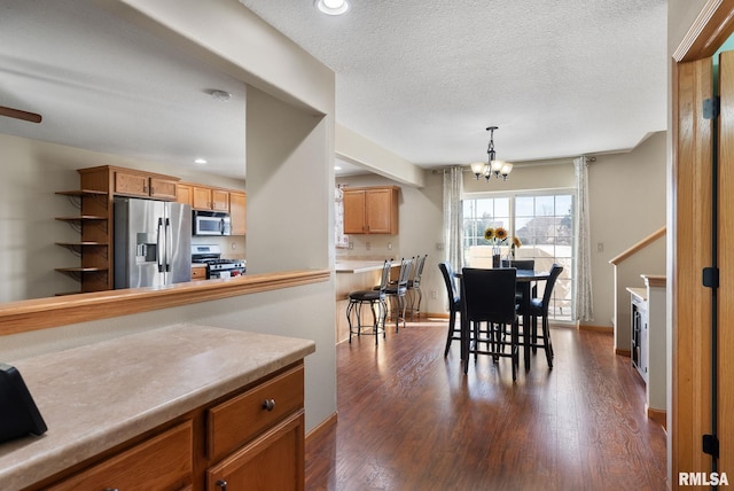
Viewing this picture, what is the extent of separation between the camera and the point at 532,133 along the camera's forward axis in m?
4.37

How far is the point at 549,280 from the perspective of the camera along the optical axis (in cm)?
377

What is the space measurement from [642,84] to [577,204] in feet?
8.64

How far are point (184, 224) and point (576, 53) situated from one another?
4.78m

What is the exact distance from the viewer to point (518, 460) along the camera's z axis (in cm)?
218

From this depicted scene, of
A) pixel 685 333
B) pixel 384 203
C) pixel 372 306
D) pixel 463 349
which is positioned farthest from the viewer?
pixel 384 203

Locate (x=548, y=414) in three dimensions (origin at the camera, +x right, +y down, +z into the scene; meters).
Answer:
(1.26, 1.18, 2.75)

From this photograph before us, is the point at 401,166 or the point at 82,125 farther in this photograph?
the point at 401,166

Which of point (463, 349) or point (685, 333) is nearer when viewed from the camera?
point (685, 333)

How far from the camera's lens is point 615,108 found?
359cm

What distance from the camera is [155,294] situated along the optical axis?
1559 mm

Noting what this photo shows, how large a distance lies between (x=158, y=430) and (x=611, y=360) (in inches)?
171

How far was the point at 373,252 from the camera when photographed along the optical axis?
6848 mm

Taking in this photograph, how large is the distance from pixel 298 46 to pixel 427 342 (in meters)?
3.56

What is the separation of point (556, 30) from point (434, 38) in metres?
0.70

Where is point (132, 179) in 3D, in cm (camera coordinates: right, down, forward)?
(-287, -81, 485)

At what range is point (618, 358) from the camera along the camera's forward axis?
13.4 ft

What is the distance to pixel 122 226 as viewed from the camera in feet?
15.0

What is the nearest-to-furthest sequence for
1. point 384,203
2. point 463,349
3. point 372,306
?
1. point 463,349
2. point 372,306
3. point 384,203

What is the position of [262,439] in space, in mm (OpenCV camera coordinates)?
(-307, 568, 1158)

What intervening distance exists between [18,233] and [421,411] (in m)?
4.57

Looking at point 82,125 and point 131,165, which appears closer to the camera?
point 82,125

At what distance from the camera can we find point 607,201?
17.7 feet
